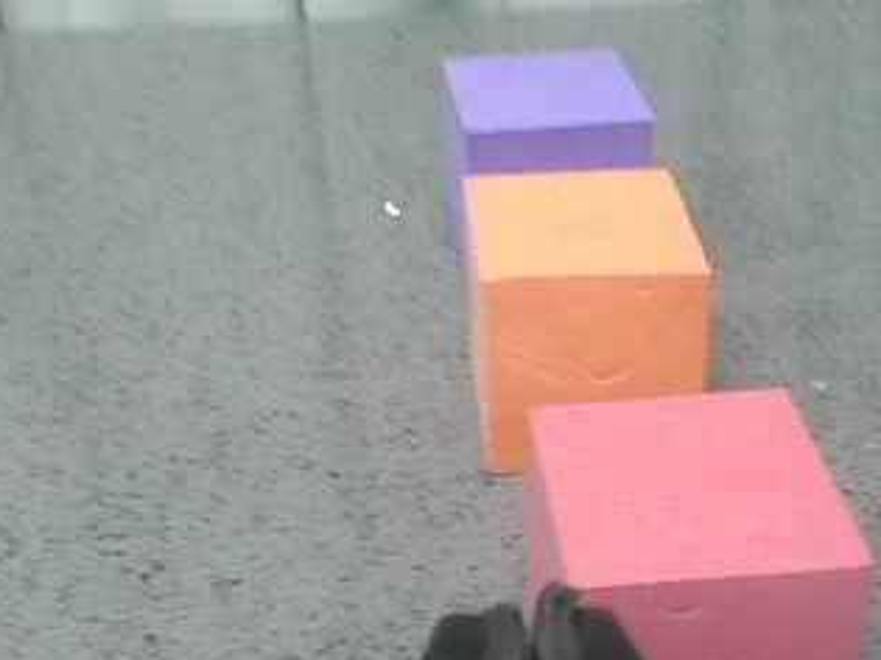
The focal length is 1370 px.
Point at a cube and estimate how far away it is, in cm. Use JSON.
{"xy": [588, 267], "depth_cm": 35.1}
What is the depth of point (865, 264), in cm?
47.8
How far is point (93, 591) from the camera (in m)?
0.34
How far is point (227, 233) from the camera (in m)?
0.50
